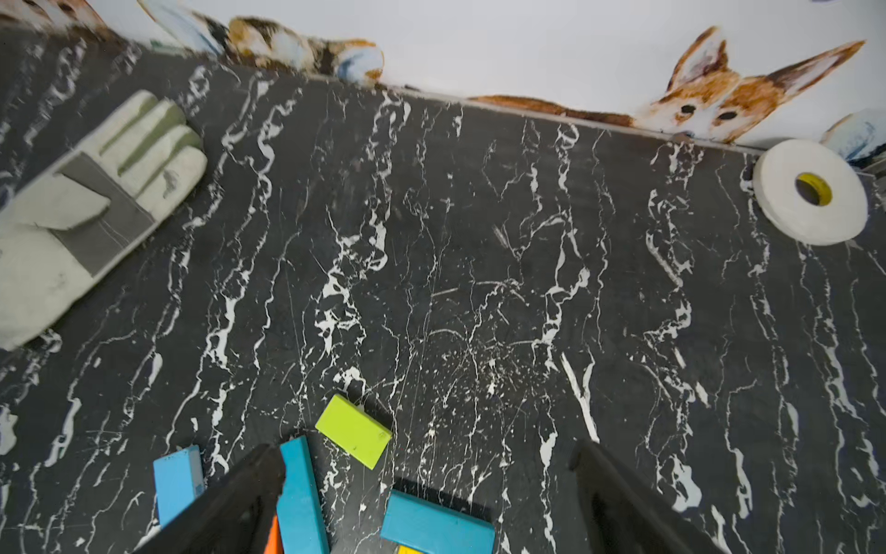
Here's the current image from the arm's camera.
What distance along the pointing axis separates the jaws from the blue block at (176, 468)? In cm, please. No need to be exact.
approximately 10 centimetres
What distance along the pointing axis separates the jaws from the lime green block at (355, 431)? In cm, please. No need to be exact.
approximately 12 centimetres
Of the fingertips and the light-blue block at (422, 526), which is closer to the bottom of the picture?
the light-blue block at (422, 526)
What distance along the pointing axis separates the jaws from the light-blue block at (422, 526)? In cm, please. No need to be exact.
approximately 8 centimetres
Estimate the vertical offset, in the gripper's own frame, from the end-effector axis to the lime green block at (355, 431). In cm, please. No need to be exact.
down by 14 centimetres
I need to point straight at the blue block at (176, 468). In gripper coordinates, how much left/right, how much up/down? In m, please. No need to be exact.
left by 0.21 metres, down by 0.15 metres
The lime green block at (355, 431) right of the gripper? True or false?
false
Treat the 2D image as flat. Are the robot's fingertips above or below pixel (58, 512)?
above
